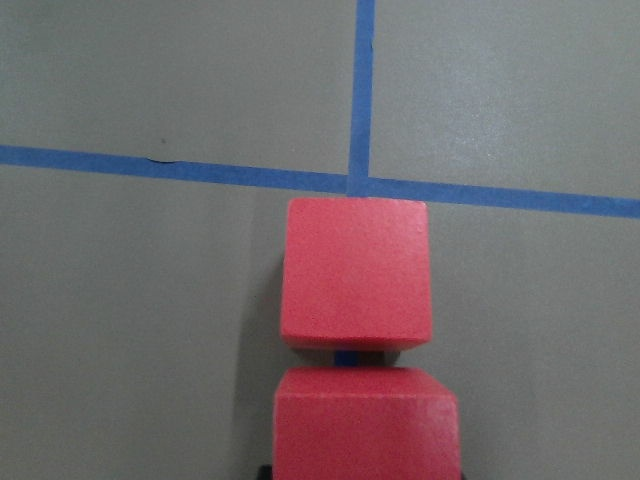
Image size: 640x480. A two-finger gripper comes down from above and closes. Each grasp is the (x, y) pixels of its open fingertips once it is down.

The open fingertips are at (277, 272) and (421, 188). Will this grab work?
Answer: No

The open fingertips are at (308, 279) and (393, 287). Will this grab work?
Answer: No

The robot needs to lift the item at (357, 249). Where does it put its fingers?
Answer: [[261, 281], [440, 285]]

